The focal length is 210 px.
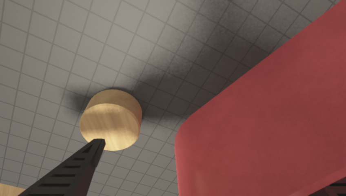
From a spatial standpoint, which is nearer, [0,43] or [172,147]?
[0,43]

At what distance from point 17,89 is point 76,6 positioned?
0.071 m

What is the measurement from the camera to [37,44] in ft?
0.406

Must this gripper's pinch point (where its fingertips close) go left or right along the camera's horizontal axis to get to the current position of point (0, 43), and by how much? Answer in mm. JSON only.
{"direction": "left", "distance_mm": 112}

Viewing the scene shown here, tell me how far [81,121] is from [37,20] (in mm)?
62

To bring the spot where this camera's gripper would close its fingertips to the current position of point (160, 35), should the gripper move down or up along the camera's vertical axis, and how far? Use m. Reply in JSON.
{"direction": "up", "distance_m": 0.062}

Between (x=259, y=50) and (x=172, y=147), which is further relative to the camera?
(x=172, y=147)

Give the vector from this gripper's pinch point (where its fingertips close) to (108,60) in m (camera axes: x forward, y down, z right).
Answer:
(0.010, -0.049, -0.051)

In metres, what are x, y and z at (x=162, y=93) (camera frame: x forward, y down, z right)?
(0.145, -0.003, -0.007)

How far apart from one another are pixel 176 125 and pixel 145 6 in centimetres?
8.6

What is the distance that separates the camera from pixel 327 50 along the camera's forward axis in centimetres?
10.5

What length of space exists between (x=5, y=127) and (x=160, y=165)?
0.120 metres

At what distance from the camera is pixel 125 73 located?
0.136m

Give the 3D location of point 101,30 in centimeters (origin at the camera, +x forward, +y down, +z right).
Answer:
(12.2, -3.9, -4.2)

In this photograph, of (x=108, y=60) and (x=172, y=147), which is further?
(x=172, y=147)

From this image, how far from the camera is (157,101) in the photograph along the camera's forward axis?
148 millimetres

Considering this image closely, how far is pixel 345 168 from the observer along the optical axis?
0.228 ft

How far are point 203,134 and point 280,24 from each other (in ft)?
0.268

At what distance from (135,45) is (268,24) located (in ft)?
0.267

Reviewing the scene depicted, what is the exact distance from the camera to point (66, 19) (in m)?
0.118

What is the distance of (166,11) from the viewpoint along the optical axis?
0.390 ft

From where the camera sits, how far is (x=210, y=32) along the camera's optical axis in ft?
0.414

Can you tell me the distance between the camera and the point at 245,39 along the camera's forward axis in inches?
5.11

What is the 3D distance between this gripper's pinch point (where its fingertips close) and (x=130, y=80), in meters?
0.057

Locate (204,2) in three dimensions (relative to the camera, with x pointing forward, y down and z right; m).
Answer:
(0.118, -0.054, 0.018)
